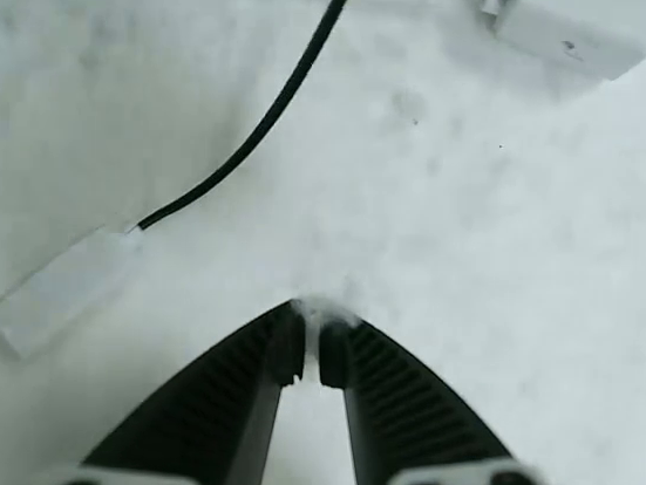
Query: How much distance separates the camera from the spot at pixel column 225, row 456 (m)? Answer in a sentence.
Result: By my estimate, the spot at pixel column 225, row 456 is 0.085 meters from the camera.
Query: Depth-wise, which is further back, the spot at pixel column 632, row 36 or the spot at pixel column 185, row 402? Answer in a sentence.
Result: Of the two, the spot at pixel column 632, row 36 and the spot at pixel column 185, row 402, the farther is the spot at pixel column 632, row 36.
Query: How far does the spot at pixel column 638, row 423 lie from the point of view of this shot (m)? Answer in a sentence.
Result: The z-distance from the camera to the spot at pixel column 638, row 423 is 0.201 meters.
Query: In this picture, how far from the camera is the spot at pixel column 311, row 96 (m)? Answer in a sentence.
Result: In this image, the depth of the spot at pixel column 311, row 96 is roughly 0.200 meters.
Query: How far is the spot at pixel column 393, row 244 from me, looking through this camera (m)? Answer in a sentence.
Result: The scene depth at the spot at pixel column 393, row 244 is 0.202 meters.
